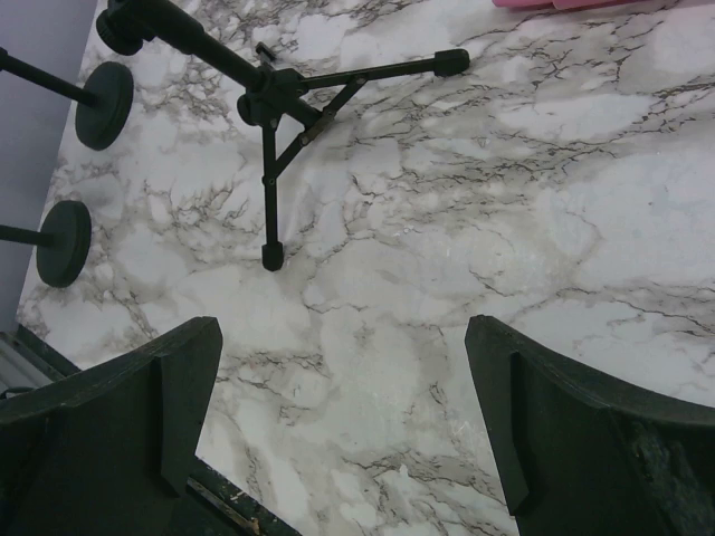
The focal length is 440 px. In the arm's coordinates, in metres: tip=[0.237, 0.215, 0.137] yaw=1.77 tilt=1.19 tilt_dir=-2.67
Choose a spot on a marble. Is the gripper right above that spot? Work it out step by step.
Marble: pixel (335, 212)
Going straight down, the gripper lands at: (470, 346)
Offset right in the picture ~ -0.091 m
Offset up in the picture ~ 0.099 m
Picture right, in the arm's axes = (cos(yaw), sin(yaw)) = (cos(1.77), sin(1.77)) = (-0.198, 0.980)
Picture up, in the arm's axes = (-sin(yaw), cos(yaw)) = (-0.980, -0.198)
Move = offset right * picture right + offset up * picture up = -0.091 * (-0.198, 0.980) + 0.099 * (-0.980, -0.198) = (-0.079, -0.109) m
Target = tip + move = (0.237, 0.215) + (-0.079, -0.109) = (0.158, 0.106) m
Length of the move = sqrt((-0.079)**2 + (-0.109)**2) = 0.135 m
Lined up (within 0.02 m)? 0.135 >= 0.02, so no
